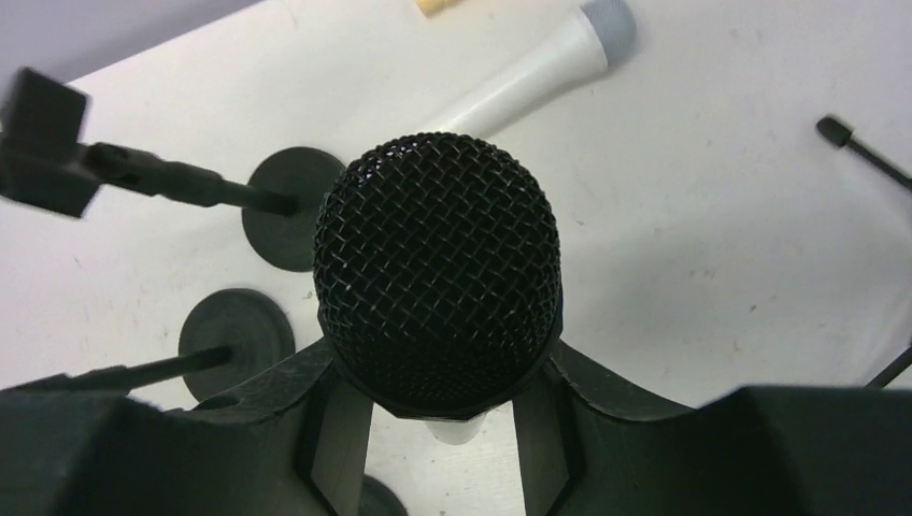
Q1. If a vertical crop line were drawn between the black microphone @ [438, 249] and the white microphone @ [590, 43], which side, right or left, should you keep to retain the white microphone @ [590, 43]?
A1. right

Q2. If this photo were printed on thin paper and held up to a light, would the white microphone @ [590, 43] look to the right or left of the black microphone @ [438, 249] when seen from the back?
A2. left

